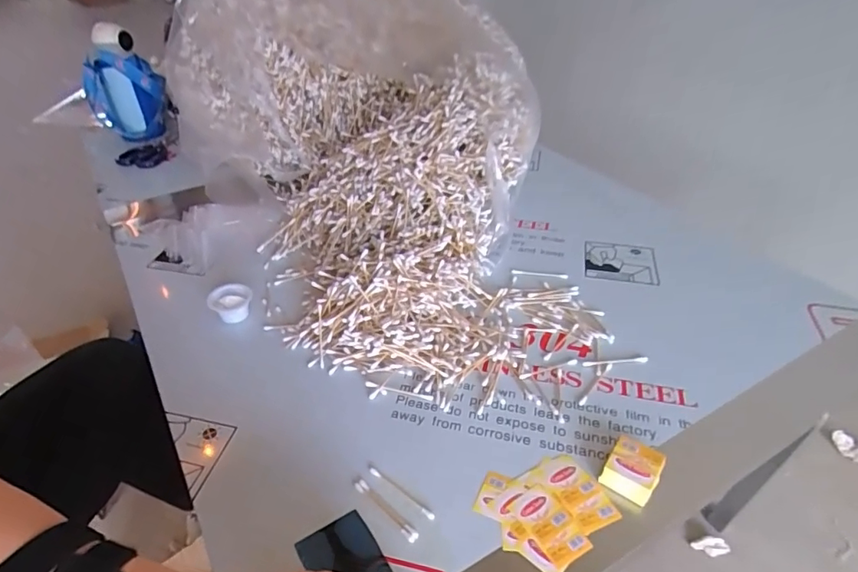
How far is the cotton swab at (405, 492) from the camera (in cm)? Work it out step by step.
Opposite edges: (368, 465), (435, 518)
Actual size ≈ 7.6 cm
Size in pixels = √((435 - 368)² + (518 - 465)²) = 85 px
Focal length ≈ 500 px
Distance from the camera = focal length × actual size / size in pixels = 500 × 7.6 / 85 = 44.7 cm
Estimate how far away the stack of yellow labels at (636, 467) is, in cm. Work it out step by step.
Opposite edges: (646, 445), (619, 496)
Actual size ≈ 5.2 cm
Size in pixels = √((646 - 619)² + (496 - 445)²) = 58 px
Distance from the camera = focal length × actual size / size in pixels = 500 × 5.2 / 58 = 44.8 cm
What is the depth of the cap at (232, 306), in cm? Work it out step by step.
Opposite edges: (206, 301), (251, 301)
Actual size ≈ 5.7 cm
Size in pixels = 251 - 206 = 45 px
Distance from the camera = focal length × actual size / size in pixels = 500 × 5.7 / 45 = 63.3 cm
